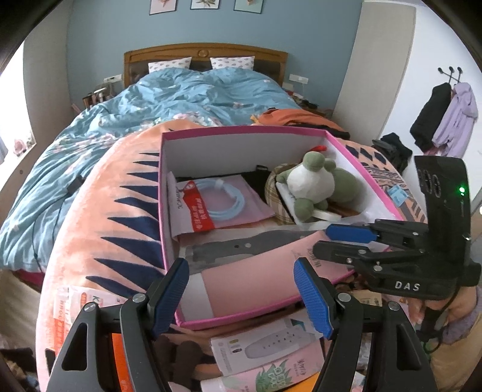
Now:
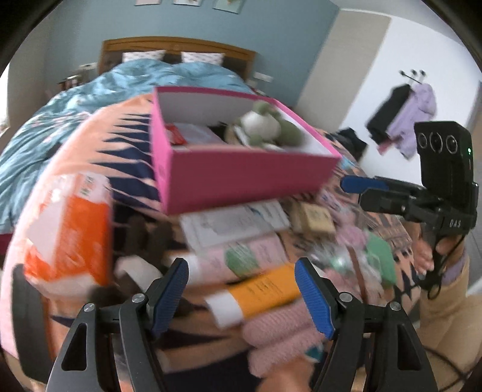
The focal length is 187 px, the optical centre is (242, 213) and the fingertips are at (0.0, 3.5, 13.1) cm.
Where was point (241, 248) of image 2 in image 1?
[275, 370]
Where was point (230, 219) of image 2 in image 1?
[267, 339]
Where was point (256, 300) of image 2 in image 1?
out of view
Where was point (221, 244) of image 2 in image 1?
[253, 369]
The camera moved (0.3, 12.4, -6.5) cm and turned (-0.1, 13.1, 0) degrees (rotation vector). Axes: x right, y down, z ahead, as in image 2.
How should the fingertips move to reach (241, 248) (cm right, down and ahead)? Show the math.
In image 1: (275, 370)
Lens distortion: too large to triangulate
Depth ≈ 21.2 cm
Right of the camera = (x - centre x) · depth / focal length = (241 - 242) · 21.2 / 187 = -0.1 cm
Down from the camera = (y - centre y) · depth / focal length = (248 - 213) · 21.2 / 187 = 4.0 cm
From the fingertips = (right, down, depth) - fingertips = (-0.1, 4.0, 21.2) - (0.0, 3.5, 13.1) = (-0.1, 0.5, 8.1) cm
Would the fingertips close on that exact spot? no
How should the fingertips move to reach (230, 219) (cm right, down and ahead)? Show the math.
In image 1: (267, 339)
Lens distortion: too large to triangulate
Depth ≈ 22.9 cm
Right of the camera = (x - centre x) · depth / focal length = (230 - 242) · 22.9 / 187 = -1.5 cm
Down from the camera = (y - centre y) · depth / focal length = (219 - 213) · 22.9 / 187 = 0.7 cm
From the fingertips = (right, down, depth) - fingertips = (-1.5, 0.7, 22.9) - (0.0, 3.5, 13.1) = (-1.5, -2.8, 9.8) cm
Would the fingertips close on that exact spot? no
